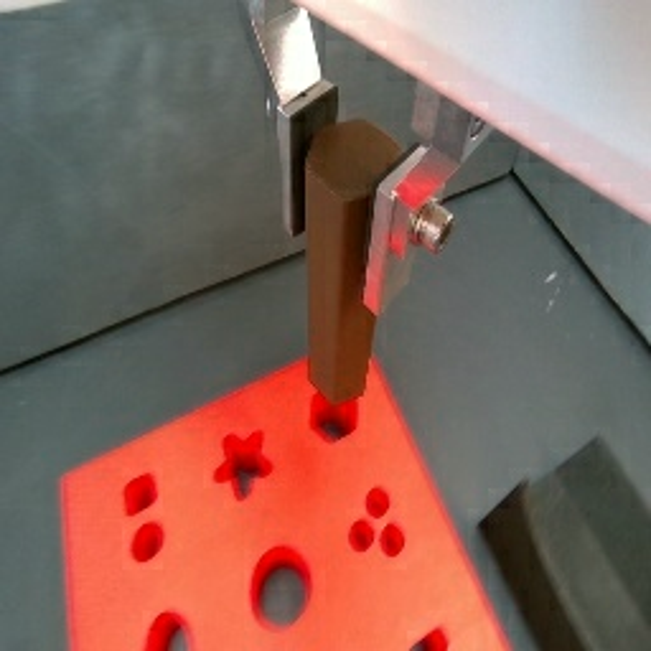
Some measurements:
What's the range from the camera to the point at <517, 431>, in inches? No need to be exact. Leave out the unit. 14
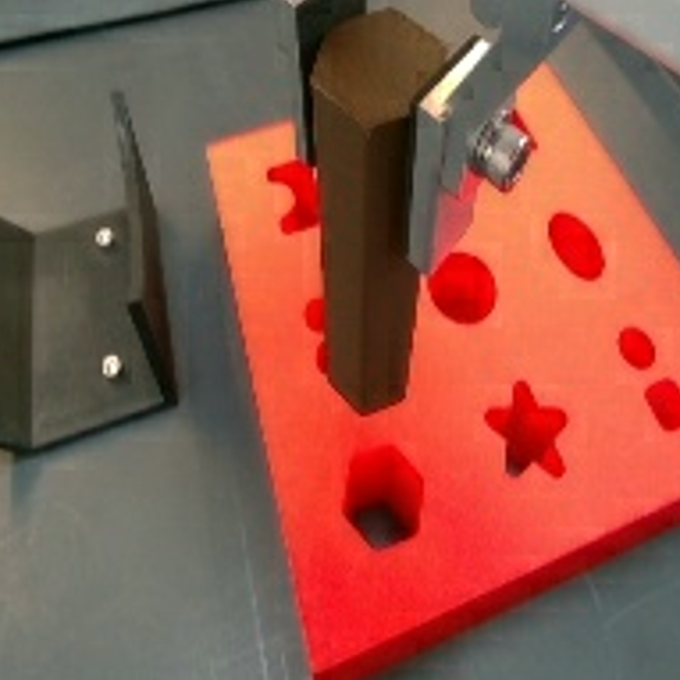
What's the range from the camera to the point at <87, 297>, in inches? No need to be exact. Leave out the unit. 13
